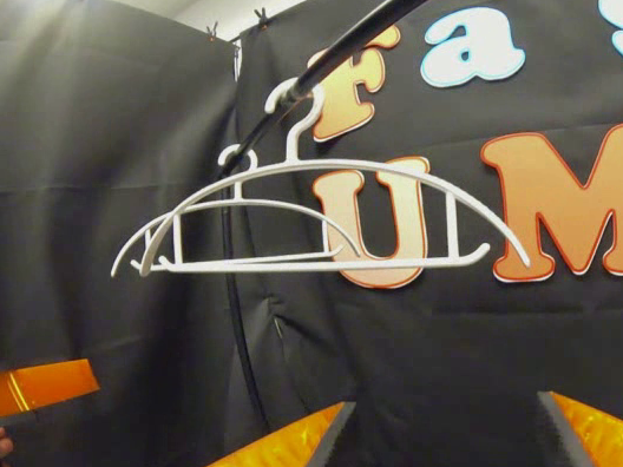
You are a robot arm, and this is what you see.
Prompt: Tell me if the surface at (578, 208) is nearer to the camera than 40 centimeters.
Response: no

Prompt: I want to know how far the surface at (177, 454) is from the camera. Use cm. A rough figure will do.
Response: about 89 centimeters

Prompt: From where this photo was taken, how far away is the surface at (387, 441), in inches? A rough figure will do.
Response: about 39 inches

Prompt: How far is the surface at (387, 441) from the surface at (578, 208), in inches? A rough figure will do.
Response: about 37 inches

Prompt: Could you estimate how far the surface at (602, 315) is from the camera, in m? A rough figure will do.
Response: about 0.54 meters

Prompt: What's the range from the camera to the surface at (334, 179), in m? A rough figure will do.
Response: about 0.92 meters

